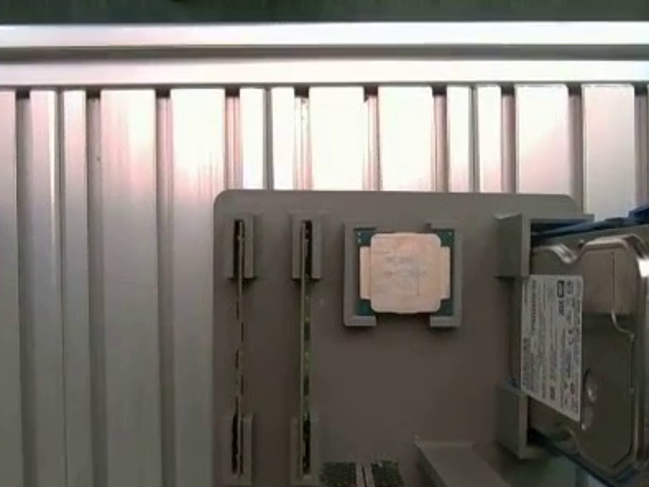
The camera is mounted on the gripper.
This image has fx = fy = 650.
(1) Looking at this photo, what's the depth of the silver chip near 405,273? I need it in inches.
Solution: Approximately 14 inches
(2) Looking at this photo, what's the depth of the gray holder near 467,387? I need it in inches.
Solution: Approximately 14 inches
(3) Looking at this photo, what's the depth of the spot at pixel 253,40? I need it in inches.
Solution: Approximately 15 inches
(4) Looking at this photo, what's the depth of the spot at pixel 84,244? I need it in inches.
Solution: Approximately 14 inches
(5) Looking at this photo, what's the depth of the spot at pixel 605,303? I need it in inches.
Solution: Approximately 10 inches
